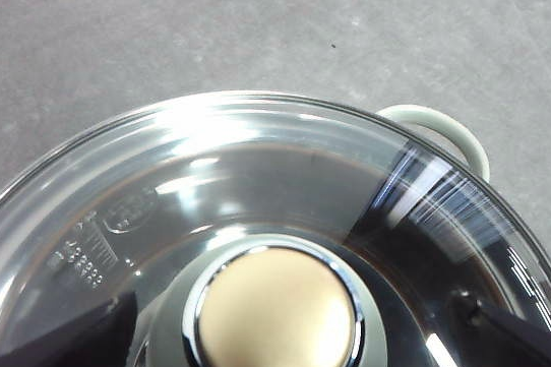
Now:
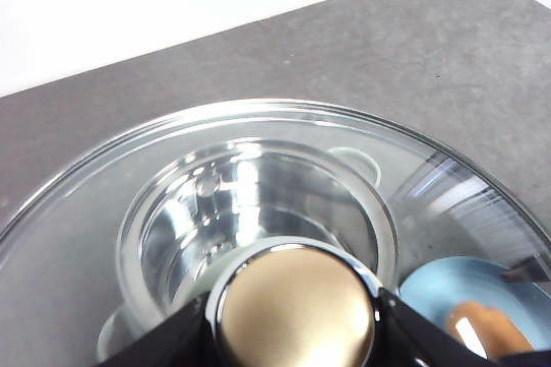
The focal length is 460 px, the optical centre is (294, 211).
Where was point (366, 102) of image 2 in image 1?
[383, 4]
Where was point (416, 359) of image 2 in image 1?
on the gripper
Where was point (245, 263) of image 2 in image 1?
moved
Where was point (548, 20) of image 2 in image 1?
out of view
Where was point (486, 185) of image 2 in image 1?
moved
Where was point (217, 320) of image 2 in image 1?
moved
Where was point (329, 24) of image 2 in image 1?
out of view
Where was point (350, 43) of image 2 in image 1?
out of view
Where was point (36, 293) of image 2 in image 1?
out of view
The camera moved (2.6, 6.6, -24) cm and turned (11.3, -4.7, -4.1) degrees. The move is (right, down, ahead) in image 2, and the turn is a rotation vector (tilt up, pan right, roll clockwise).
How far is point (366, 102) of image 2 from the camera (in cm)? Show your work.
In image 1: (383, 4)
Lens distortion: small
Without the rotation = (383, 4) rotated by (-11.3, 4.7, 4.1) degrees = (427, 110)
Shift in x = 427 - 366 = 61 px
Pixels from centre = 427 - 294 = 133 px
Depth = (focal length * move right - pixels from centre * move ahead) / shift = (460 * 2.6 - 133 * (-24)) / 61 = (1196 - (-3192)) / 61 = 4388 / 61 = 71.9 cm
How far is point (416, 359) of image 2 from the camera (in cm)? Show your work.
In image 1: it moves with the camera, so can't triangulate
Depth by eye ≈ 10.1 cm
